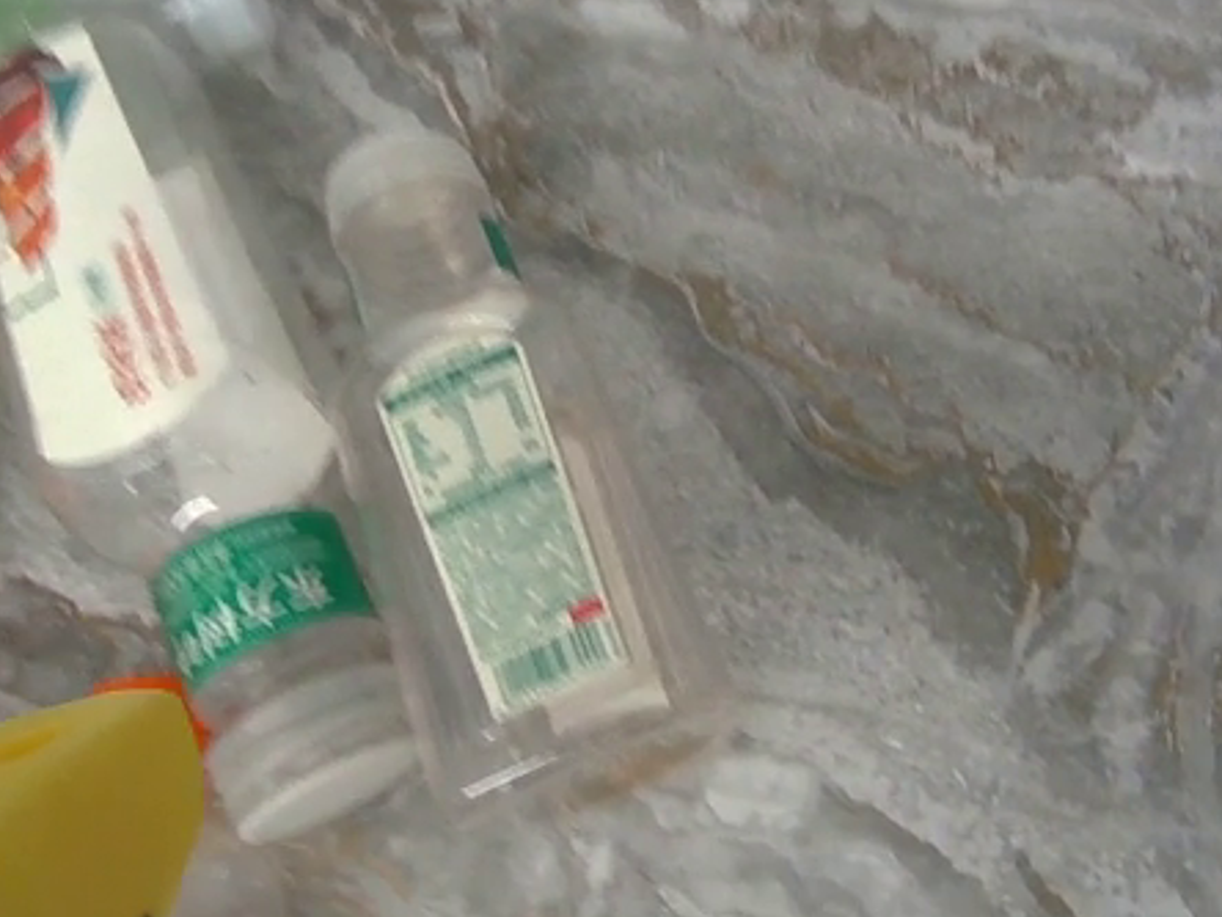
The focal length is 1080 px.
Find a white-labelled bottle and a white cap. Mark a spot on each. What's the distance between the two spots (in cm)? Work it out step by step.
White-labelled bottle: pixel (554, 656), depth: about 19.2 cm
White cap: pixel (394, 158), depth: about 26.5 cm
Offset in the image plane: about 11.2 cm
Depth offset = 26.5 - 19.2 = 7.3 cm
Straight-line distance = sqrt(offset in the image plane^2 + depth offset^2) = sqrt(11.2^2 + 7.3^2) = 13.4 cm
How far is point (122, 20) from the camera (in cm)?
27.7
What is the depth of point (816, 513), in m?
0.258
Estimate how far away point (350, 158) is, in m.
0.266
